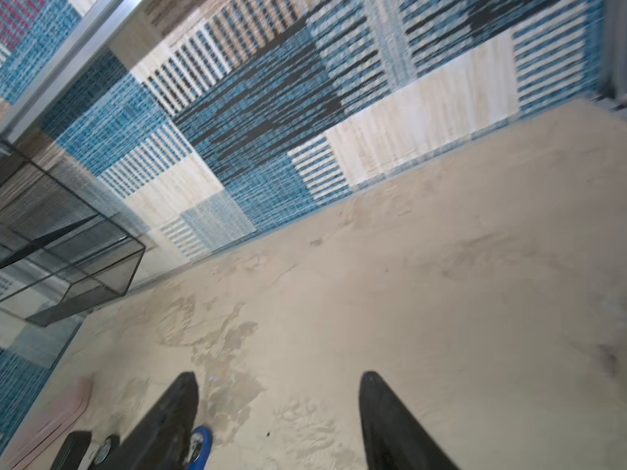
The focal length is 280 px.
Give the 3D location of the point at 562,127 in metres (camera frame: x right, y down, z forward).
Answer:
(0.296, -0.122, 0.377)

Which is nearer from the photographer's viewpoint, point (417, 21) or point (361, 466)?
point (361, 466)

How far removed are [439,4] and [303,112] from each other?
202mm

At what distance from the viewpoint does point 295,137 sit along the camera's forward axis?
457 millimetres

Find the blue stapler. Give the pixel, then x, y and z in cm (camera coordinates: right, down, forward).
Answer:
(199, 451), at (-13.4, 23.7, 31.3)

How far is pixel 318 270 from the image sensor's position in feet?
1.35

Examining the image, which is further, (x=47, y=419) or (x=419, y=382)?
(x=47, y=419)

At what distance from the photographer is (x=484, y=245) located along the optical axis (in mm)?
325

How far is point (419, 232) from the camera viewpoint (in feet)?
1.23

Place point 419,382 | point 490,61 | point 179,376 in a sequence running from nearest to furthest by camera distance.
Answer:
point 179,376
point 419,382
point 490,61

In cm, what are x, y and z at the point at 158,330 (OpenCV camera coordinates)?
(-30.4, 17.5, 51.1)

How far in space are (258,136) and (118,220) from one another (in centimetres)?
38.5

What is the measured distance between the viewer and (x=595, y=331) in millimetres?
242

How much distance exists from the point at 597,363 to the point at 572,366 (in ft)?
0.05

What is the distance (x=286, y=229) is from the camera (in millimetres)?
515

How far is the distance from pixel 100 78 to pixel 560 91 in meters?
0.66

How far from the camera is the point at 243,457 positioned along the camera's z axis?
29.1 cm

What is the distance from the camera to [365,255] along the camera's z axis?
39.1 centimetres
